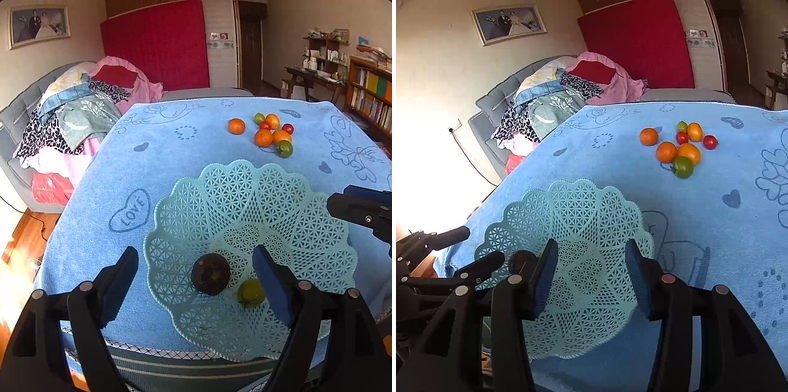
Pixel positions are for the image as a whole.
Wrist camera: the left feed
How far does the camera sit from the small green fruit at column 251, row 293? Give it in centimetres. 14.3
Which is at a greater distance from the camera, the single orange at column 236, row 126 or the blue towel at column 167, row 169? single orange
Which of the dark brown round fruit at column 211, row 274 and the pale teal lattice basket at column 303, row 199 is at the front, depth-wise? dark brown round fruit
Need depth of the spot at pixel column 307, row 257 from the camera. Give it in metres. 0.183
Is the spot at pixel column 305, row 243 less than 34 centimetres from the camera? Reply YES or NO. YES
